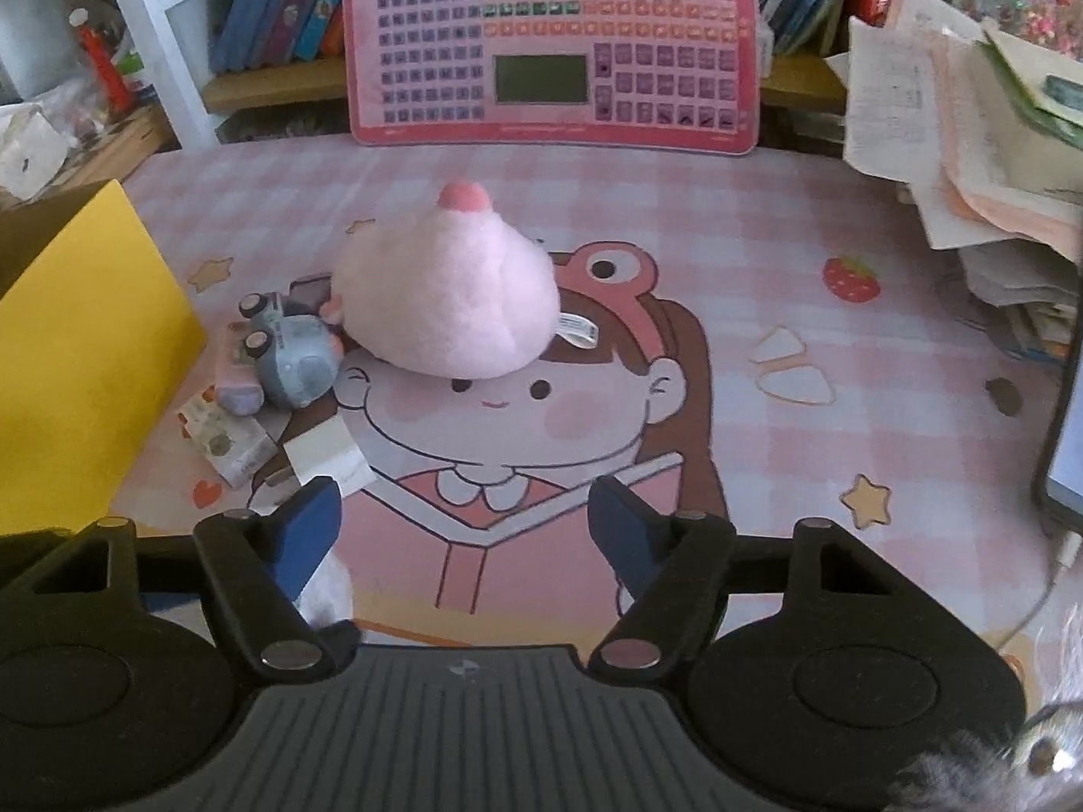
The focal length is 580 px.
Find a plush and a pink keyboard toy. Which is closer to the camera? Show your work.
Plush: pixel (445, 307), depth ≈ 22.3 cm
Pink keyboard toy: pixel (550, 2), depth ≈ 35.6 cm
Compare the depths: 22.3 < 35.6
Closer: plush
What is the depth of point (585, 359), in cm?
26.9
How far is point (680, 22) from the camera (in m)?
0.33
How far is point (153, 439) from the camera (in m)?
0.28
